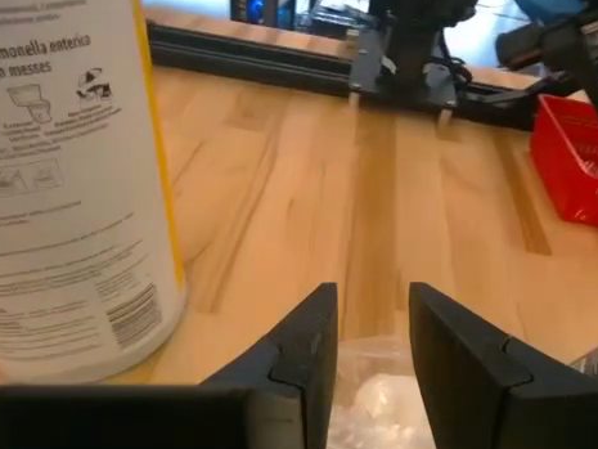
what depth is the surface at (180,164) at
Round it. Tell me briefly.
Depth: 0.37 m.
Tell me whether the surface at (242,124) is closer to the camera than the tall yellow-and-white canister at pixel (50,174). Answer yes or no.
No
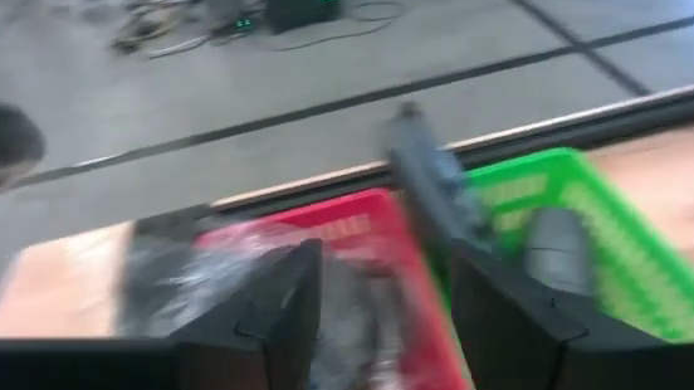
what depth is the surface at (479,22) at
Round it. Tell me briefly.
Depth: 2.33 m.
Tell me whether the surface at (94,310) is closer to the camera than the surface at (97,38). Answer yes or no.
Yes
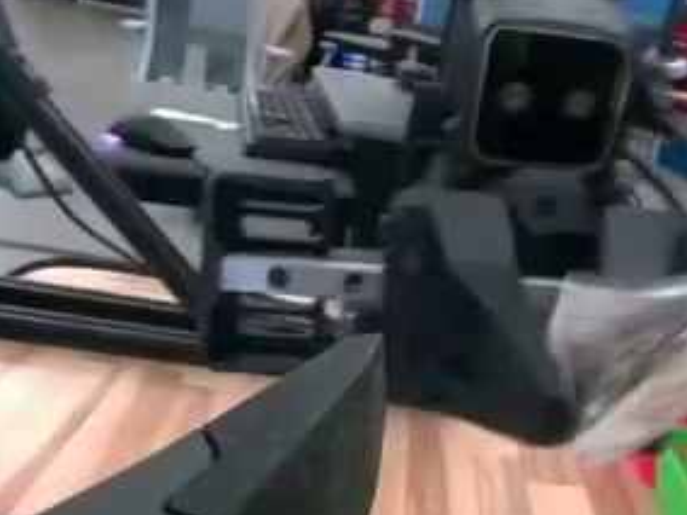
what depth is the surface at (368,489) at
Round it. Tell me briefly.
Depth: 0.10 m.
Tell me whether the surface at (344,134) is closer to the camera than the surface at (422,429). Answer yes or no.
No
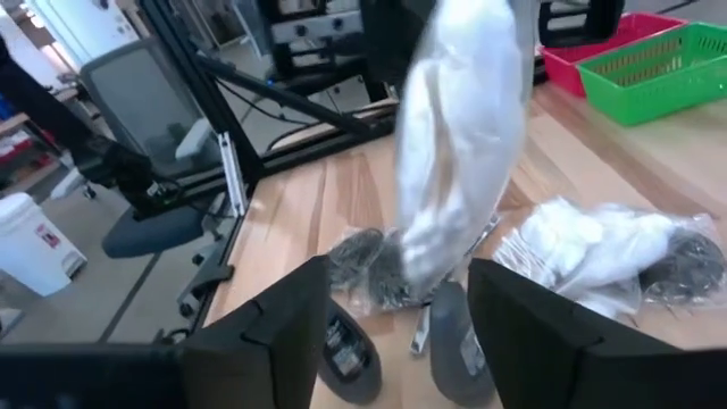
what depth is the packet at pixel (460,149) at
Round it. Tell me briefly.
Depth: 0.10 m.
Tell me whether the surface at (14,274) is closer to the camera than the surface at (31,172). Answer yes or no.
Yes
